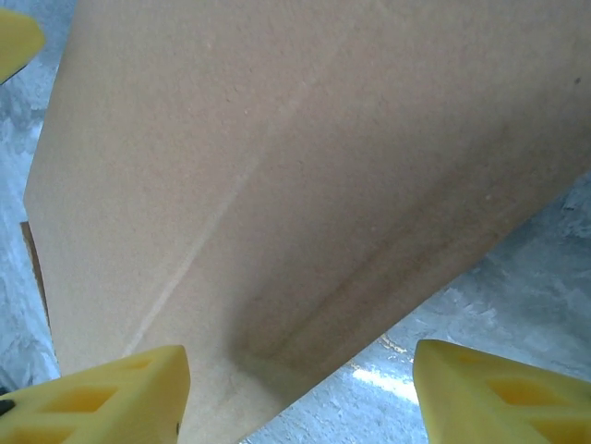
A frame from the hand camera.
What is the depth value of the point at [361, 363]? 14.0 cm.
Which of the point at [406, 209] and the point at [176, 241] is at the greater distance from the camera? The point at [176, 241].
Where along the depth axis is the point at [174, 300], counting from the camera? 12.2 cm.
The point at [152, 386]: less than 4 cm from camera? No.
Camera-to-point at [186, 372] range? 9.3 cm.
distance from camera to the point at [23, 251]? 42.2 cm.
